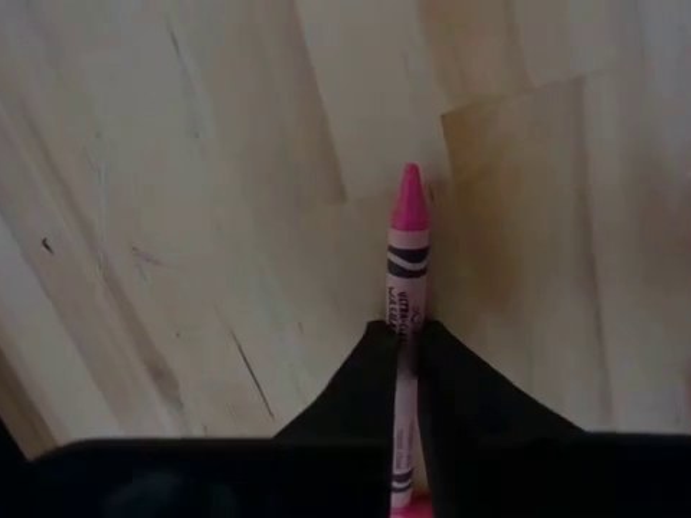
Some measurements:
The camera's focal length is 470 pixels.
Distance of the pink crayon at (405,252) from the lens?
It's about 92 mm away.

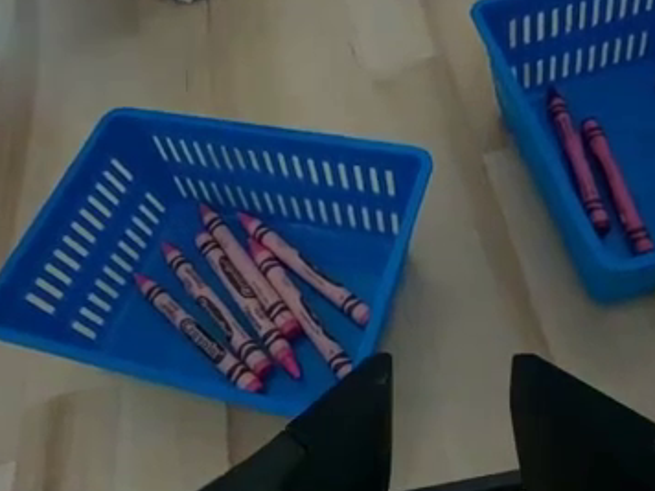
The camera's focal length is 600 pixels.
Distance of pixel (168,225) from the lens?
It's about 312 mm away.

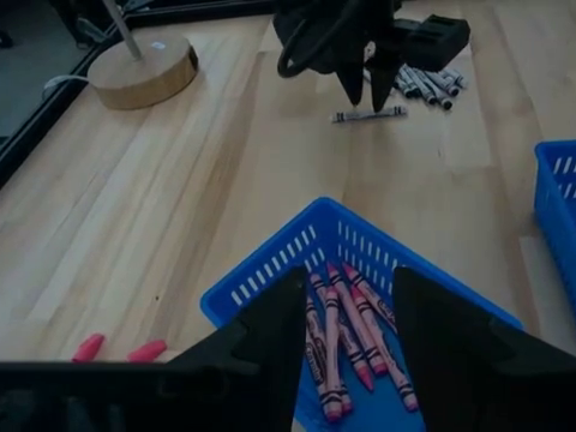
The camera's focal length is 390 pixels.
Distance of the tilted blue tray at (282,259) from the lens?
It's about 271 mm away.

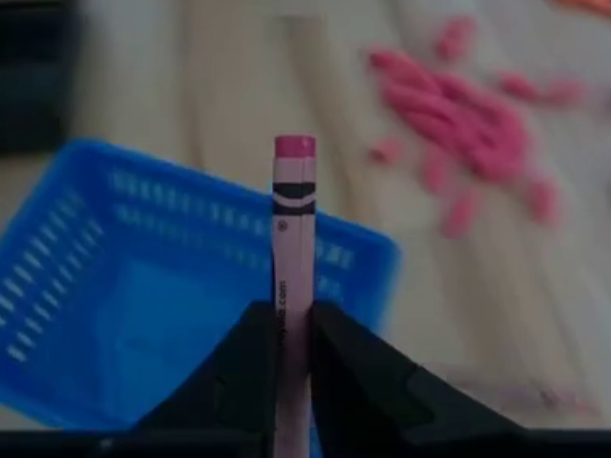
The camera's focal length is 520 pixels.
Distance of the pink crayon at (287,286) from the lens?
It's about 105 mm away.

